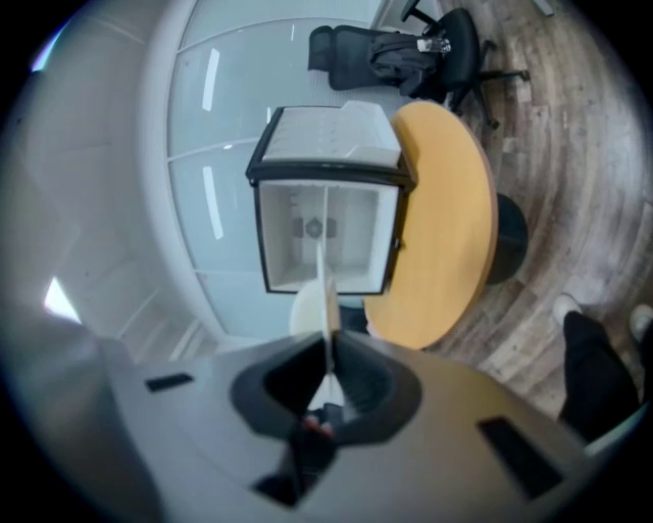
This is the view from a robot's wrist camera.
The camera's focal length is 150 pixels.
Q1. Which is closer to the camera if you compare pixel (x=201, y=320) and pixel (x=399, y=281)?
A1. Pixel (x=399, y=281)

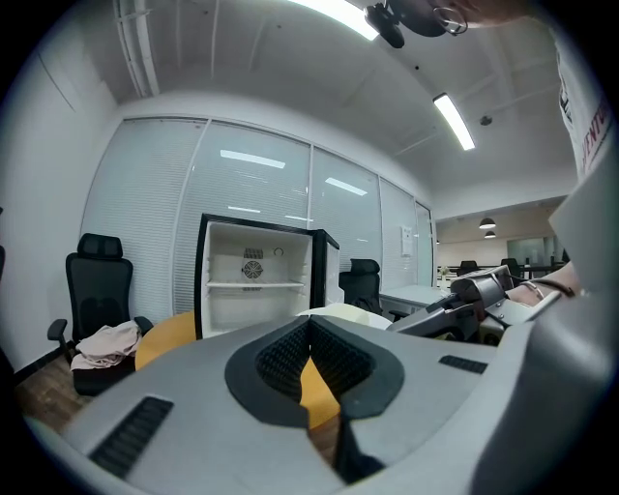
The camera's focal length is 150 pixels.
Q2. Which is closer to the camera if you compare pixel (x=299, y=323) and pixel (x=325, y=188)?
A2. Pixel (x=299, y=323)

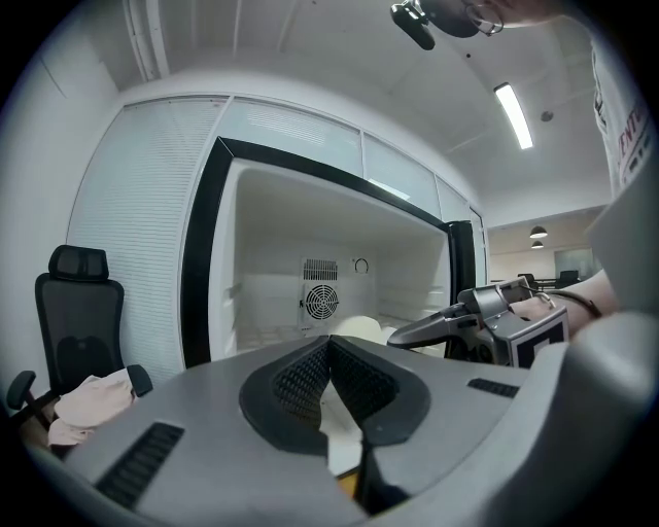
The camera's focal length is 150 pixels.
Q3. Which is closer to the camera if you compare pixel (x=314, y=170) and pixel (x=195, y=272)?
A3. Pixel (x=195, y=272)

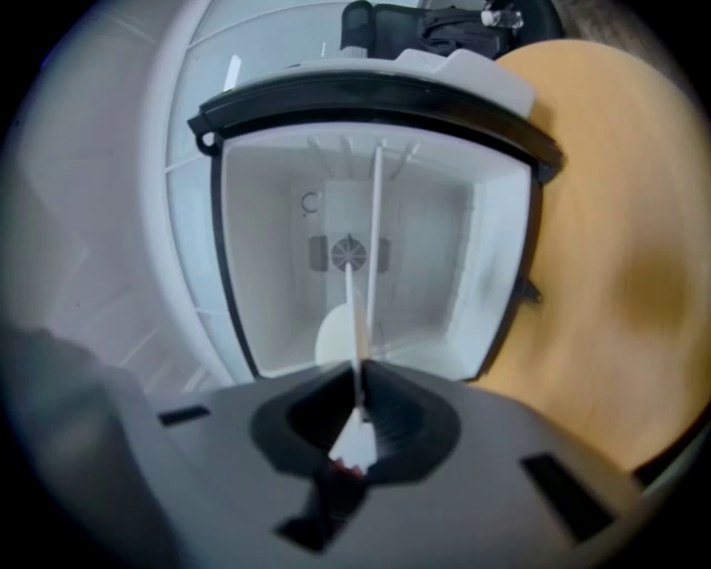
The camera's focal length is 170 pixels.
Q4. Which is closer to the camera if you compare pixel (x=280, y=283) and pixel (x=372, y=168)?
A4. Pixel (x=372, y=168)

